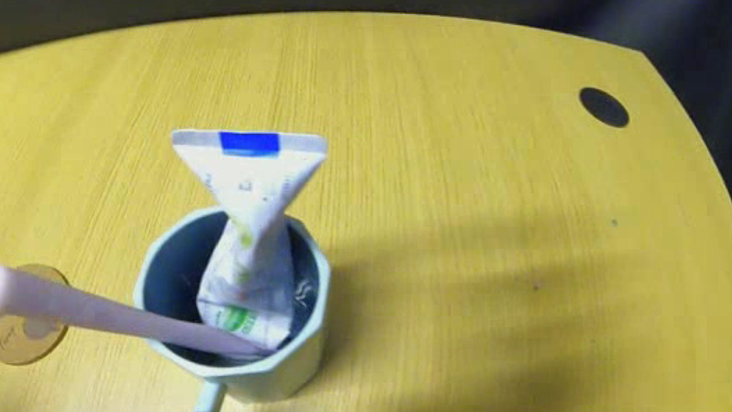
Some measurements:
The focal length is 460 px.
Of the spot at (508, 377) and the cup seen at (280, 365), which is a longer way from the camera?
the spot at (508, 377)

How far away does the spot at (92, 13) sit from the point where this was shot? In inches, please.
16.3 in

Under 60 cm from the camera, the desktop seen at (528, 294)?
yes

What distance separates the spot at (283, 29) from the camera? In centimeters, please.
45.4 cm

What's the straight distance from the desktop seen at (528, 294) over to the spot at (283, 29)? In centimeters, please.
37.9 cm

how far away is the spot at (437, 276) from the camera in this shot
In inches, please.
11.0 in

